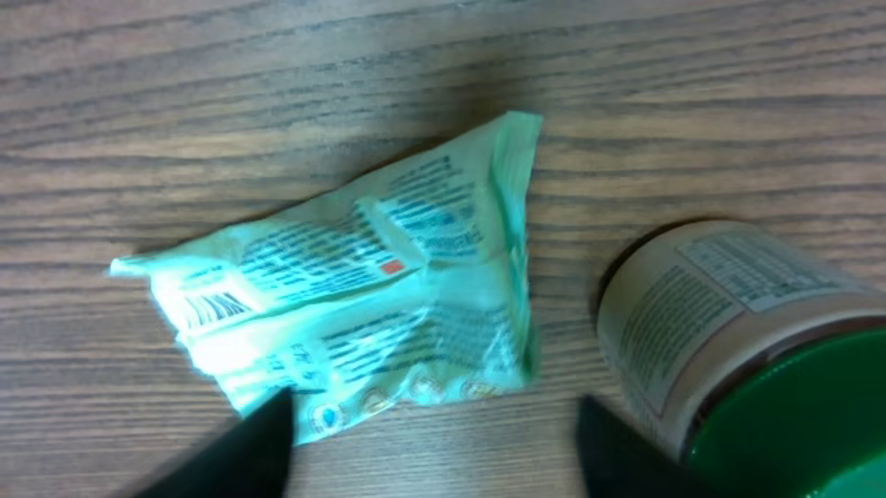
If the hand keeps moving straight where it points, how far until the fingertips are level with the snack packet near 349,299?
roughly 0.035 m
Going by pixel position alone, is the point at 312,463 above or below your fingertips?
below
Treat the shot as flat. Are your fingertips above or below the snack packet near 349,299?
below
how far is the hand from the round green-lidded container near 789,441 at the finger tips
roughly 0.064 m
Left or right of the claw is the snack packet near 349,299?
left
